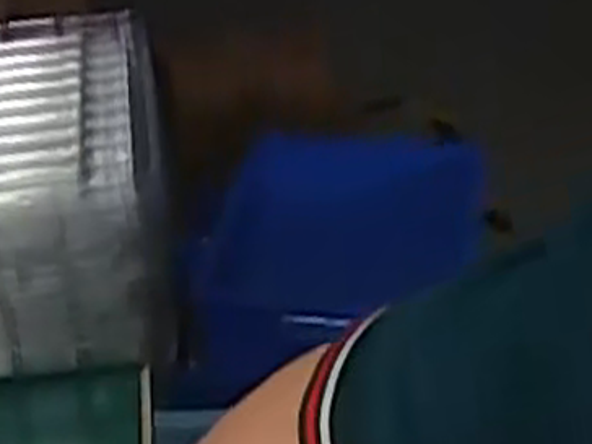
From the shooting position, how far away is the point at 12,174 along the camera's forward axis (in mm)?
524

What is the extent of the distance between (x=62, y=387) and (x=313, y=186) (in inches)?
32.13

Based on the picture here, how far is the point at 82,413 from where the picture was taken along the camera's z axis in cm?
53.3

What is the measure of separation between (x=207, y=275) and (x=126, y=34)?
0.66m

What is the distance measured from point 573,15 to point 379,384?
2.576ft

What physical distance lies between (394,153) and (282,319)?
0.22 m

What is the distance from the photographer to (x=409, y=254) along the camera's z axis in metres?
1.44

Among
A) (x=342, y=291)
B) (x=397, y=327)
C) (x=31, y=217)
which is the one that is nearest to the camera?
(x=397, y=327)

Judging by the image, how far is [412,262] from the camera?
1439mm

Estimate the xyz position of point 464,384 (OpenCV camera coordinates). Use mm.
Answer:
(42, 41, 327)

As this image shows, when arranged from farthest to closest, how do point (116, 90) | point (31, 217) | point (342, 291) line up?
1. point (342, 291)
2. point (116, 90)
3. point (31, 217)

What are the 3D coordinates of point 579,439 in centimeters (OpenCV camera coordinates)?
(6.2, 4.8, 29.0)

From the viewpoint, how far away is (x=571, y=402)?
0.969 ft

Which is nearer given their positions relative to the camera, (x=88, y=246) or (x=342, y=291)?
(x=88, y=246)

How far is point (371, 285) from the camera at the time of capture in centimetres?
139.4

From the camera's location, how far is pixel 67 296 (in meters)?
0.53

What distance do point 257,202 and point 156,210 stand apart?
2.645 ft

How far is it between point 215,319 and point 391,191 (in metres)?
0.26

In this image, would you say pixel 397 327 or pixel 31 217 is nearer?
pixel 397 327

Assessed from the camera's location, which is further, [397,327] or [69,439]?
[69,439]

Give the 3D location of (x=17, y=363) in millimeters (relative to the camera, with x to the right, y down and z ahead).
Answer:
(-120, 61, 539)

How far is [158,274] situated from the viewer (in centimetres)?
53.1

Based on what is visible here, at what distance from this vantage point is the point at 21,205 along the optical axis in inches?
20.07
